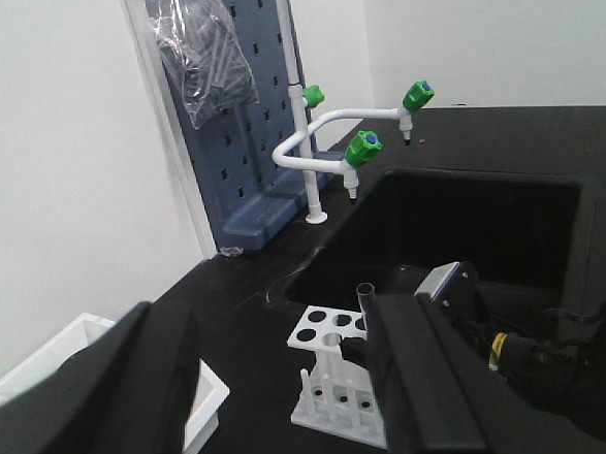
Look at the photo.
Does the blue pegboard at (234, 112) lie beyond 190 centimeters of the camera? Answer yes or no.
No.
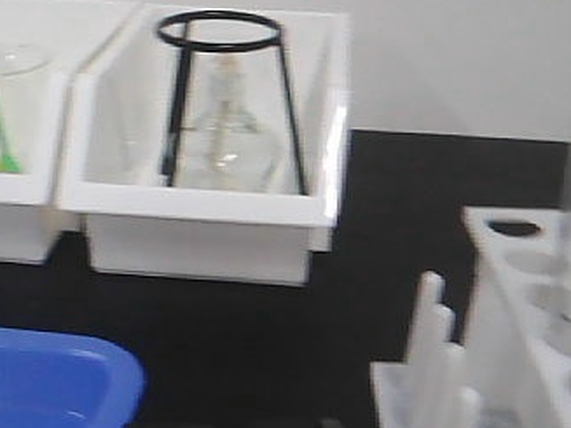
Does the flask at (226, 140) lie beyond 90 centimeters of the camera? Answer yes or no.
No.
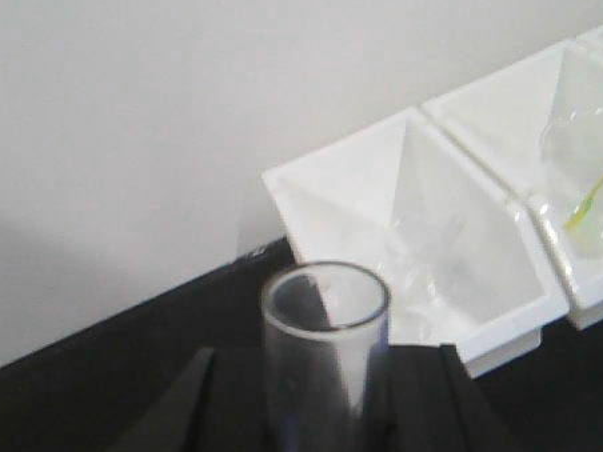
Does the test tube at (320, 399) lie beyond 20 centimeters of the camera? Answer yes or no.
No.
